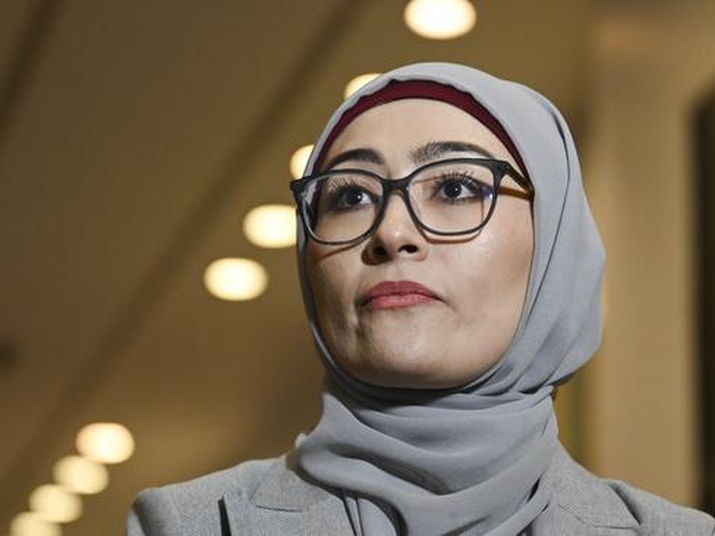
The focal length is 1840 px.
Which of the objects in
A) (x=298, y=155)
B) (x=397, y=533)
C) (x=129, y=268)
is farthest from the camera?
(x=129, y=268)

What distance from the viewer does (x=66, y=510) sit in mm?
2329

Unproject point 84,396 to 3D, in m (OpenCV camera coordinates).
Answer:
(-0.39, 0.18, 2.63)

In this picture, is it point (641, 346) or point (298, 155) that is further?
point (641, 346)

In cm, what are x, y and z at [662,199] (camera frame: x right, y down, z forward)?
(57, -13, 343)

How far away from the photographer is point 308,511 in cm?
145

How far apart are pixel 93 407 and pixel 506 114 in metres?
1.21

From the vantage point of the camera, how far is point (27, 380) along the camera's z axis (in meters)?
2.91

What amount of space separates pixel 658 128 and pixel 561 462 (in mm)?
2039

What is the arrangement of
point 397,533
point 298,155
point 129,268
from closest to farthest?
1. point 397,533
2. point 298,155
3. point 129,268

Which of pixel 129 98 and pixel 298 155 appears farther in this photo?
pixel 129 98

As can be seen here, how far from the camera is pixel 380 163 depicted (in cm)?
149

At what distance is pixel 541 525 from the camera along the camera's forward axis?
145cm

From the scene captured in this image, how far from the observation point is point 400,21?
2636 mm

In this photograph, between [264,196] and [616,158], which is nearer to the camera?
[264,196]

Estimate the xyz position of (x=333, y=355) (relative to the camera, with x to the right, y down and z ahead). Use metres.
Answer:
(-0.02, 0.07, 1.48)

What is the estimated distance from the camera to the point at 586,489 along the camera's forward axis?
1.51m

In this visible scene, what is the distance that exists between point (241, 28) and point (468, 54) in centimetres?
52

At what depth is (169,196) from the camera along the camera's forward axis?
114 inches

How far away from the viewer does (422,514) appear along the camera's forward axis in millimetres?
1405

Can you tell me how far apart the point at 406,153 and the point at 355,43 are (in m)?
1.26

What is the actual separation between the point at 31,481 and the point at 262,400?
34 centimetres

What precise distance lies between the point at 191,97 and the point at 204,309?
435 millimetres
